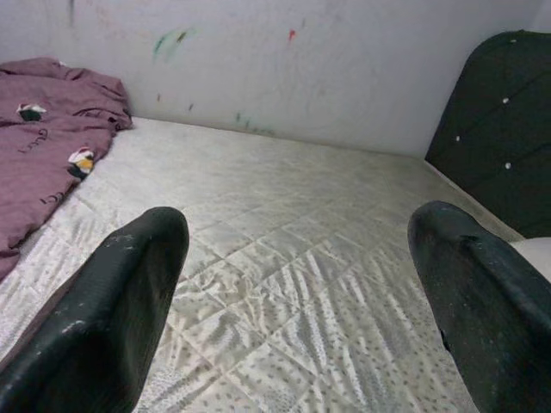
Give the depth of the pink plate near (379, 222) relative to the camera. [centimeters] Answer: No pink plate in view, so I can't say.
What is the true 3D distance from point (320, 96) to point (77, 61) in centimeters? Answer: 86.3 centimeters.
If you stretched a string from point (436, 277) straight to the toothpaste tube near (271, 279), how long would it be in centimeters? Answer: I don't see a toothpaste tube.
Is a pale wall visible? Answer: Yes.
